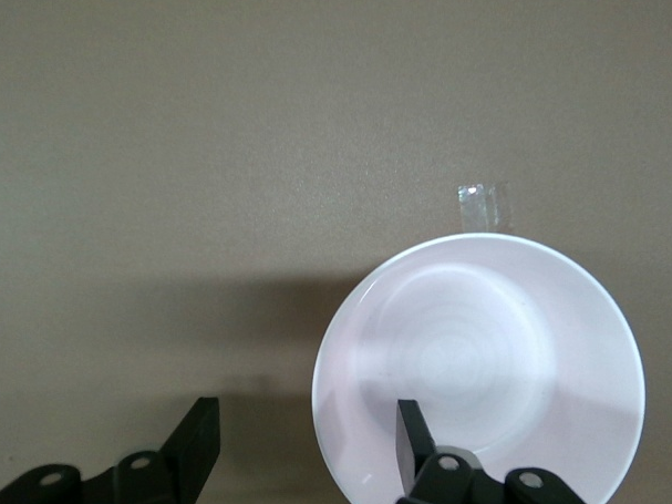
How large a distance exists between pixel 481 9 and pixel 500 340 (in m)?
0.148

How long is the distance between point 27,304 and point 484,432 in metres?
0.223

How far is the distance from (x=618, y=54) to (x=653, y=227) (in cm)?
7.8

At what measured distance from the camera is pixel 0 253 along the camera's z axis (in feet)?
0.660

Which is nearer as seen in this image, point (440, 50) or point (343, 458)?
point (343, 458)

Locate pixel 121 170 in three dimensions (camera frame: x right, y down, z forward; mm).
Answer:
(-100, -38, 198)

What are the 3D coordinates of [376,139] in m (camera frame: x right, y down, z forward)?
(0.018, -0.051, 0.194)

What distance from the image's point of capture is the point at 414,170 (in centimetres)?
19.4

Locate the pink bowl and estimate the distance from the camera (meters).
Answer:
(482,367), 0.195 meters

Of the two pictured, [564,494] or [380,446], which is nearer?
[564,494]

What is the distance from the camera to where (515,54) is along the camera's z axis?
191mm

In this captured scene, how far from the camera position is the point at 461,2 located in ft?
0.625

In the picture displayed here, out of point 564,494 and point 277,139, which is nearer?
point 564,494

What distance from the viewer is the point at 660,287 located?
0.193m

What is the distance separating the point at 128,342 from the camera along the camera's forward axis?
0.201m

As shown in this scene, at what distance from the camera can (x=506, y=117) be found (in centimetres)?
19.2

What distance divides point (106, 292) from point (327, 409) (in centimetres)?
11.7

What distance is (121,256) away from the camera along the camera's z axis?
200 millimetres
